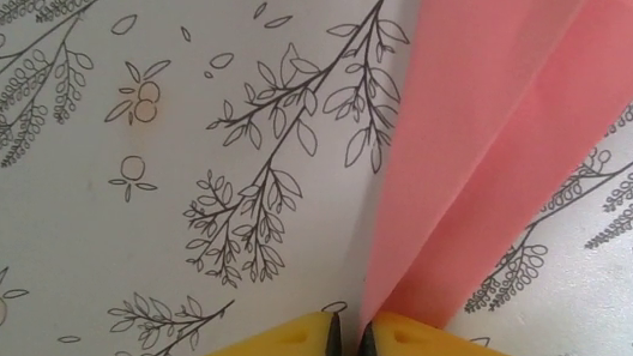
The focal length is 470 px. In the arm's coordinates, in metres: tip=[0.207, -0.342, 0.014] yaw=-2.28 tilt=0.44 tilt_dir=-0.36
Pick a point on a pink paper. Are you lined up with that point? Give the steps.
Pink paper: at (555, 6)
Where the gripper would land: (352, 332)
Offset right in the image ≈ 0.037 m
Offset up in the image ≈ 0.060 m
Image right, in the arm's axes = (cos(yaw), sin(yaw)) = (cos(-2.28), sin(-2.28)) = (-0.651, -0.759)
Image up, in the arm's axes = (-sin(yaw), cos(yaw)) = (0.759, -0.651)
Move = offset right × image right + offset up × image up = 0.037 × (-0.651, -0.759) + 0.060 × (0.759, -0.651) = (0.021, -0.067) m
New position = tip + move = (0.207, -0.342) + (0.021, -0.067) = (0.228, -0.409) m
Length of the move = √(0.021² + (-0.067)²) = 0.070 m
Lined up (within 0.02 m)? 0.070 ≥ 0.02, so no
